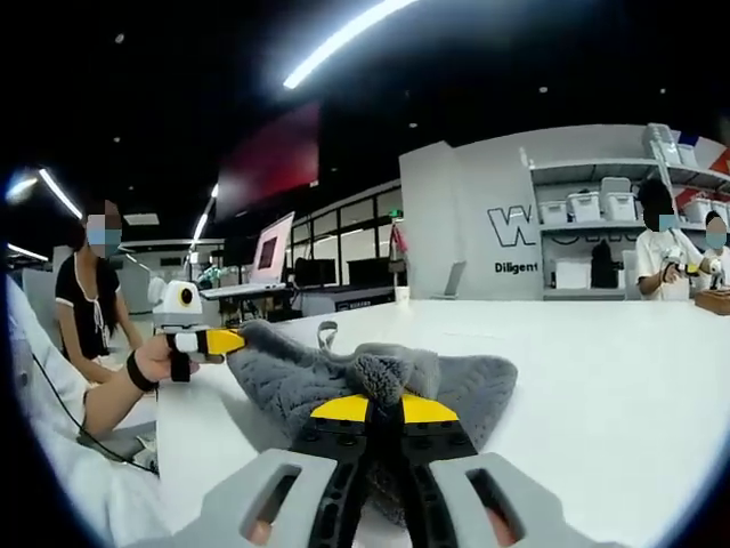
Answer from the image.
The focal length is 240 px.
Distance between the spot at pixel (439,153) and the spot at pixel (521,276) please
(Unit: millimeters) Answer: 1791 millimeters.
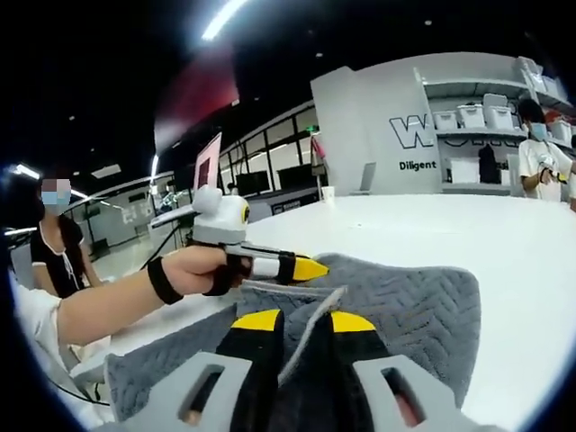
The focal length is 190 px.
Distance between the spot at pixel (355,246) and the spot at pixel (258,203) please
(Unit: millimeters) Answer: 2141 millimeters.
